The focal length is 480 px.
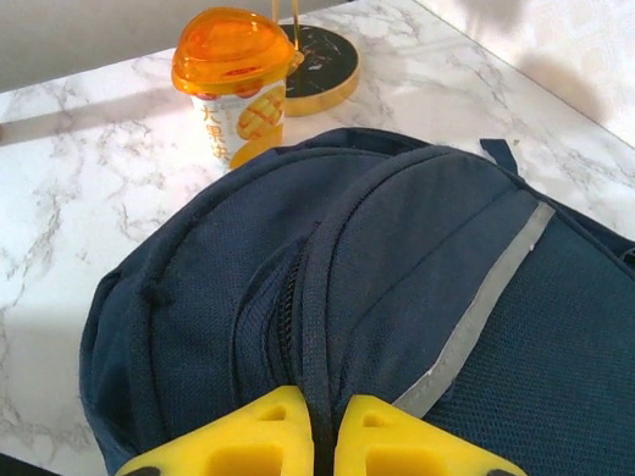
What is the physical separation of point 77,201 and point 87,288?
0.314ft

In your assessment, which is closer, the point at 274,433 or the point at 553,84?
the point at 274,433

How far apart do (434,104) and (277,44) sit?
200 millimetres

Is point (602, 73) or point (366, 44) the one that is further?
point (366, 44)

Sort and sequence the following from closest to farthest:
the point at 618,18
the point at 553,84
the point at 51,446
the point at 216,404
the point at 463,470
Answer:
the point at 463,470 → the point at 216,404 → the point at 51,446 → the point at 618,18 → the point at 553,84

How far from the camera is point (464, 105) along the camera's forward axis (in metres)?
0.496

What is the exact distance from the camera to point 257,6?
0.661m

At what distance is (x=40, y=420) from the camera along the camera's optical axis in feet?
0.965

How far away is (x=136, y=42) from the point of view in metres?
0.614

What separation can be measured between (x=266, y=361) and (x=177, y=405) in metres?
0.023

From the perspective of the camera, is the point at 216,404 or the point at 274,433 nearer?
the point at 274,433

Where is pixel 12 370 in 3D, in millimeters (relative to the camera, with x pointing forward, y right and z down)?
(315, -199, 87)

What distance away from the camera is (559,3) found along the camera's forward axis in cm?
46.0

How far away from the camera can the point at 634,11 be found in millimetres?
400

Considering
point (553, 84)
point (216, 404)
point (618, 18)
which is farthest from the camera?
point (553, 84)

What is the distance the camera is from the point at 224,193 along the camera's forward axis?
14.7cm

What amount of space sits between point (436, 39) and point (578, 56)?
175 millimetres

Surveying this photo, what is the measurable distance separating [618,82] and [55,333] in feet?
1.698

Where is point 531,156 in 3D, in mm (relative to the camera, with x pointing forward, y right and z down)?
(444, 200, -76)

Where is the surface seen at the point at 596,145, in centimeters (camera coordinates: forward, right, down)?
(45.4, 26.8, -8.9)

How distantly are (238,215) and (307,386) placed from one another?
0.068 meters

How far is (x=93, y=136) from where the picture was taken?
1.538 ft

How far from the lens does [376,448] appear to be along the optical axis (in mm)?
70
